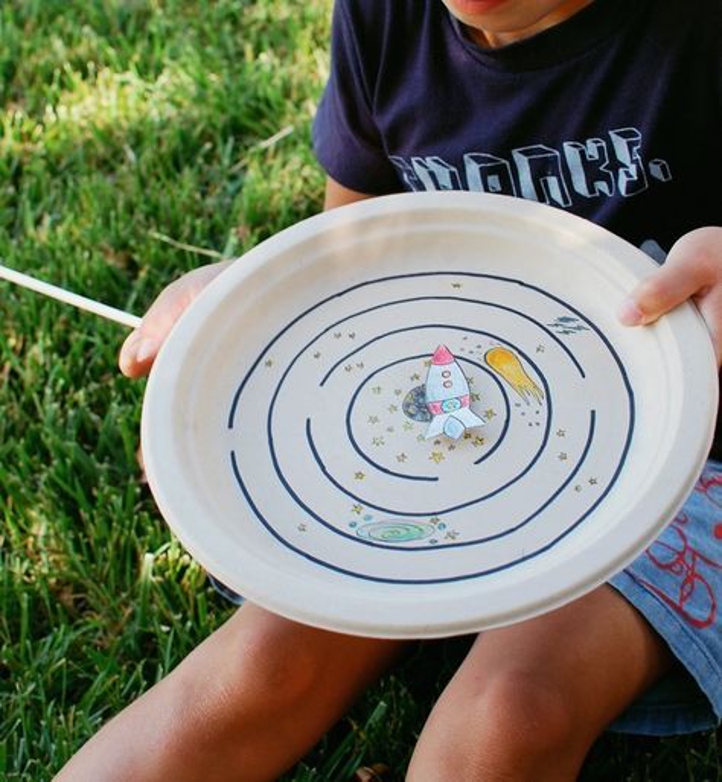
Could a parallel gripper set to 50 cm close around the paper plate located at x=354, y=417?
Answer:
Yes.
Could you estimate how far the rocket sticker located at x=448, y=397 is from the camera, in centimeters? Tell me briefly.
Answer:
About 88 cm.
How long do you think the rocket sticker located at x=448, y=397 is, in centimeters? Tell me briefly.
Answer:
About 4 cm, I think.
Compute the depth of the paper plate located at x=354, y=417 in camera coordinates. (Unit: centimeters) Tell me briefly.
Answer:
The paper plate located at x=354, y=417 sits about 89 cm away.
